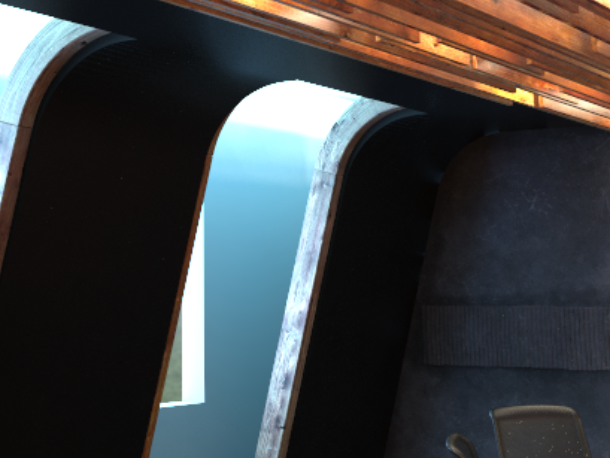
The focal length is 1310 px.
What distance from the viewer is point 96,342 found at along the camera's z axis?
7404 millimetres

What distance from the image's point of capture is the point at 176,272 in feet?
25.9

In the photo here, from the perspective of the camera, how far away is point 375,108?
920 cm

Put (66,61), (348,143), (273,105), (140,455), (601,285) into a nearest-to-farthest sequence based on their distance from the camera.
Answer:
(66,61) → (140,455) → (348,143) → (601,285) → (273,105)

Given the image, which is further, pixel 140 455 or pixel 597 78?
pixel 140 455

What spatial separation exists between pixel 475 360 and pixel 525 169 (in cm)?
151

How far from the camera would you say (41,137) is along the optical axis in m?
6.60

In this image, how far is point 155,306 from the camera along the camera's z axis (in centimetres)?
781

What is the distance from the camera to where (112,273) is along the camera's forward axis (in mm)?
7380

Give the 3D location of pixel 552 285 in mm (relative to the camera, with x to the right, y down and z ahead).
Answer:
(1831, 392, 10284)

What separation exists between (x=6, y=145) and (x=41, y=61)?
46 centimetres

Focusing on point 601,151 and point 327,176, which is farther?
point 601,151

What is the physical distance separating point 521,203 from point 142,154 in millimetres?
3991

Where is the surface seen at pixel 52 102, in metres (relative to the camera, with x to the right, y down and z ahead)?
(-1.27, -0.63, 6.56)

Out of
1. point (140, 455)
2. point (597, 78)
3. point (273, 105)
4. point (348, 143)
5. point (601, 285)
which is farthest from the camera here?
point (273, 105)

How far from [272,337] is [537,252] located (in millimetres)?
2174

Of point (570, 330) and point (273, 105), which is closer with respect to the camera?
point (570, 330)

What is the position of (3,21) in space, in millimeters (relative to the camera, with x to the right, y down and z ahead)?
(-1902, -1288, 8094)

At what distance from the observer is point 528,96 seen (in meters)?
7.95

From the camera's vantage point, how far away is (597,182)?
10.1 m

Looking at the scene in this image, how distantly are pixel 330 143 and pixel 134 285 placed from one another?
2310mm

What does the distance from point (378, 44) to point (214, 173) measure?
14.2 ft

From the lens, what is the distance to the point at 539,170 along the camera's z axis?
10346 millimetres
